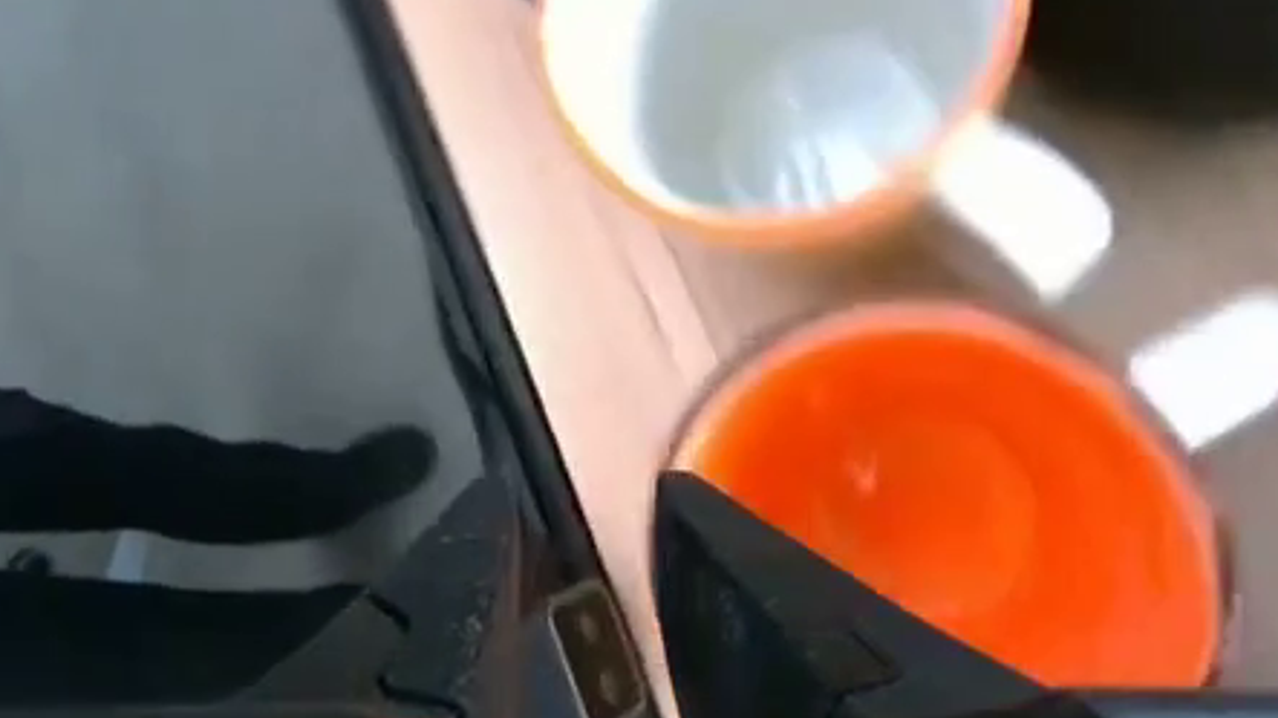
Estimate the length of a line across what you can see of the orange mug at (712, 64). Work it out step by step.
True span ≈ 8.3 cm
Edge pixels: (543, 64), (1016, 64)
Span in the image = 1016 - 543 = 473 px
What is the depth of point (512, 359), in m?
0.345
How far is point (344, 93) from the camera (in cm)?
135.2
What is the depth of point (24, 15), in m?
1.675
